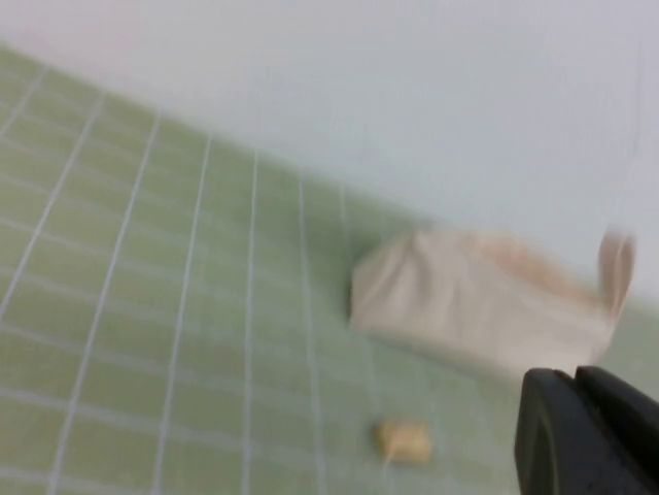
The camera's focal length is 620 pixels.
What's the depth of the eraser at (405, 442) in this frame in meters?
0.40 meters
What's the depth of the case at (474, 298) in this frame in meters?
0.45 meters
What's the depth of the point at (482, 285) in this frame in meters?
0.44 meters
